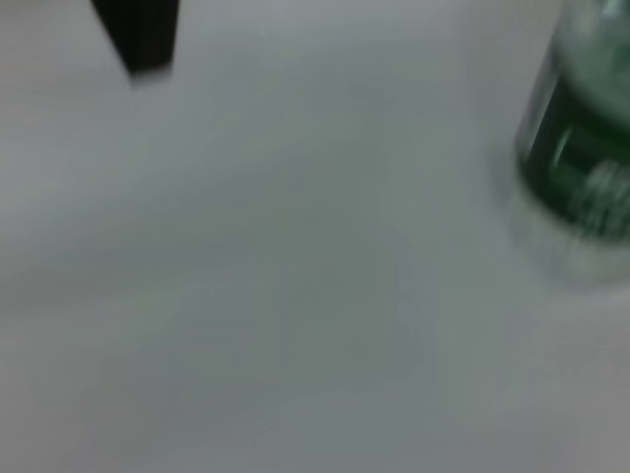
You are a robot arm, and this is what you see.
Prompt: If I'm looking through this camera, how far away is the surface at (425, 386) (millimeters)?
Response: 295 millimeters

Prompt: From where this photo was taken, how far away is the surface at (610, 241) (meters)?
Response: 0.286 meters

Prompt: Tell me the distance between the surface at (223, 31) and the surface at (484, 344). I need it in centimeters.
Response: 15.1 centimeters

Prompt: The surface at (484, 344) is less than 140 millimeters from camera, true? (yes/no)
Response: No

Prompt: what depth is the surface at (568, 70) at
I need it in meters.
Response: 0.256 meters

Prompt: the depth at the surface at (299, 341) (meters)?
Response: 0.301 meters

